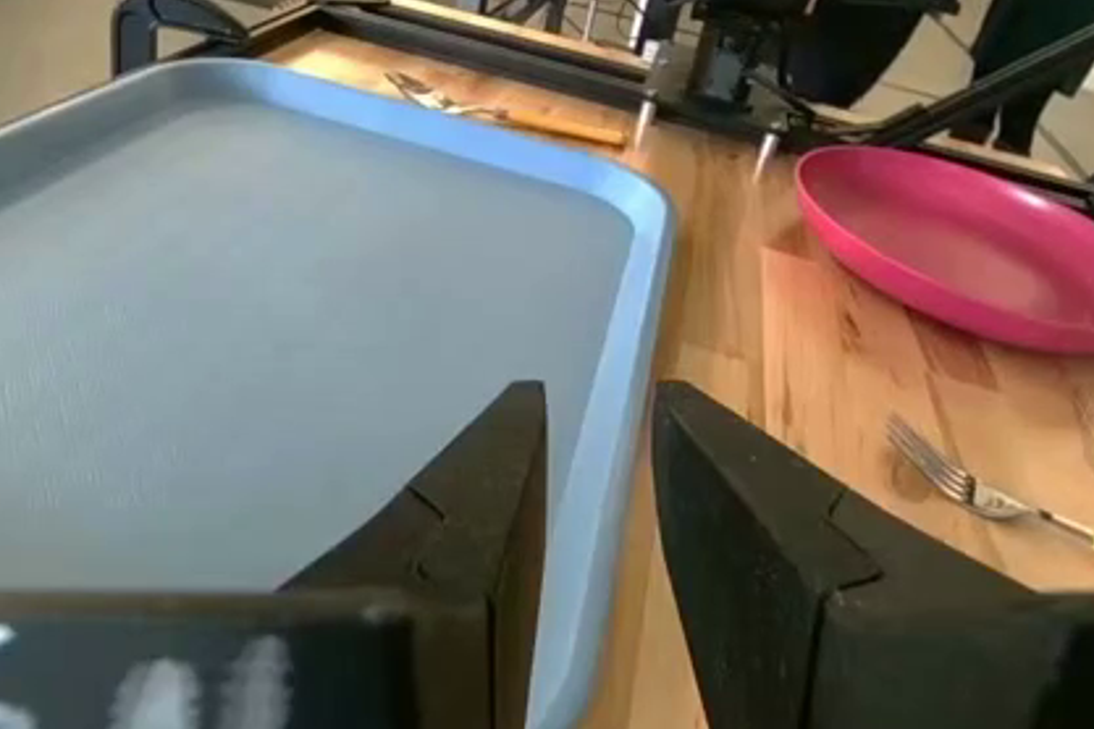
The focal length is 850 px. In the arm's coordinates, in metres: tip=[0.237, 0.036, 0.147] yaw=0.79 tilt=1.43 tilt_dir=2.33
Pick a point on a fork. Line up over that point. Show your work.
Fork: pixel (958, 486)
Spot straight below the gripper: below the image
Offset right in the image: about 0.214 m
Offset up in the image: about 0.203 m
Image right, in the arm's axes = (cos(yaw), sin(yaw)) = (cos(0.79), sin(0.79)) = (0.704, 0.710)
Image up, in the arm's axes = (-sin(yaw), cos(yaw)) = (-0.710, 0.704)
Move = offset right * image right + offset up * image up = 0.214 * (0.704, 0.710) + 0.203 * (-0.710, 0.704) = (0.007, 0.295) m
New position = tip + move = (0.237, 0.036) + (0.007, 0.295) = (0.244, 0.331) m
Distance to move = sqrt(0.007^2 + 0.295^2) = 0.295 m
Lined up before the move (within 0.02 m)? 0.295 >= 0.02, so no
